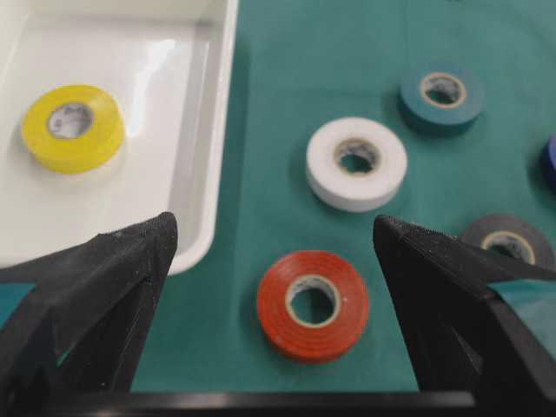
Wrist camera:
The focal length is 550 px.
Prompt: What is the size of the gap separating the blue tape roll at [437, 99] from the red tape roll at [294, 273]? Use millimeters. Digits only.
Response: 141

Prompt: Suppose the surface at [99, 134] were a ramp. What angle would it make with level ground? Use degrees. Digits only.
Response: 8

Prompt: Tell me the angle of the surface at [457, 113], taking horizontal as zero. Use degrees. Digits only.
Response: 2

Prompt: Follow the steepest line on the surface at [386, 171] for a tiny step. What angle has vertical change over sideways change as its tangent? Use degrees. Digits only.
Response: 3

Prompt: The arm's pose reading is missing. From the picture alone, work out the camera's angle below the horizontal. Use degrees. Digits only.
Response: 61

